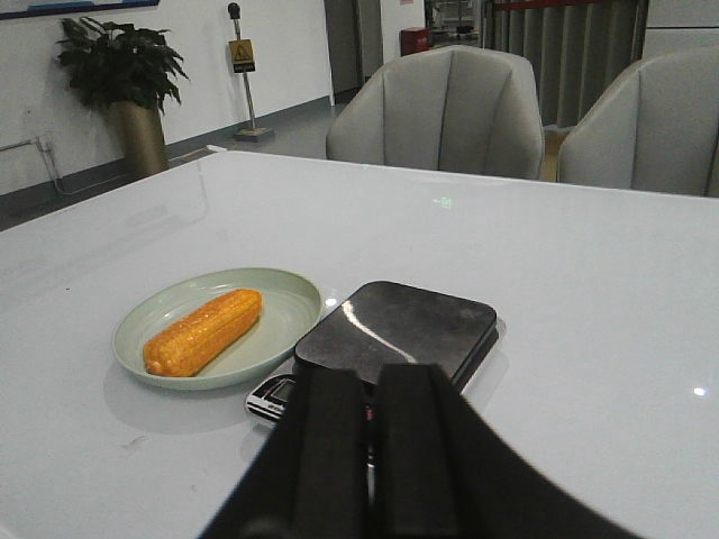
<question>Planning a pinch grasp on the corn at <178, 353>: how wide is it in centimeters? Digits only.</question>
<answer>4.4</answer>
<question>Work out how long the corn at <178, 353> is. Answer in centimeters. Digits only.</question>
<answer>12.9</answer>
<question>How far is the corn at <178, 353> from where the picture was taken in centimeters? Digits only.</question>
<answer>46.3</answer>
